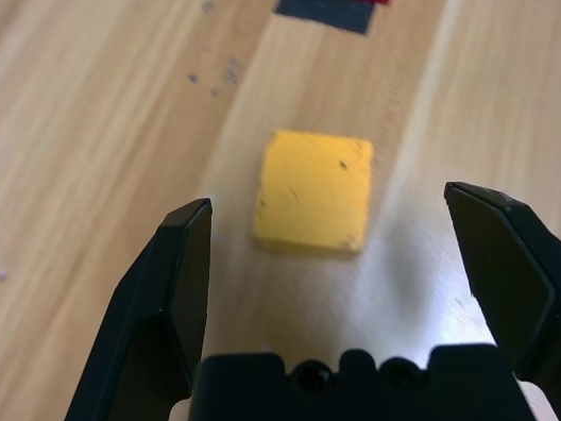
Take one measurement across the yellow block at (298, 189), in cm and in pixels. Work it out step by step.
Real span ≈ 4.6 cm
Edges: (259, 186), (370, 196)
Apparent span = √((370 - 259)² + (196 - 186)²) = 111 px
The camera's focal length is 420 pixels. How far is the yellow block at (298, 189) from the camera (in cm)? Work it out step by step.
Distance = focal length · real span / apparent span = 420 · 4.6 / 111 = 17.4 cm
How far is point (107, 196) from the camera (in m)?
0.20
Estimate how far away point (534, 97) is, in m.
0.19
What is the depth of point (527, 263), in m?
0.08
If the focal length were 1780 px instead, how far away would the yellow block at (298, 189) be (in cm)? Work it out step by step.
Distance = focal length · real span / apparent span = 1780 · 4.6 / 111 = 73.8 cm
